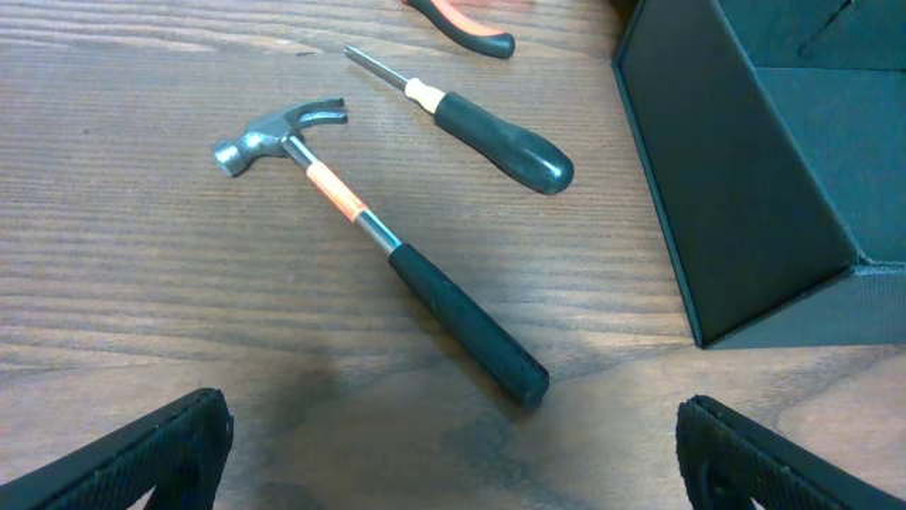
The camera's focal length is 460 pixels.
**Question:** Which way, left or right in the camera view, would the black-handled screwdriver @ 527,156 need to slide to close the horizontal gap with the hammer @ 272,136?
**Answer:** Left.

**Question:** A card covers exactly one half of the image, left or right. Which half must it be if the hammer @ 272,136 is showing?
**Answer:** Right.

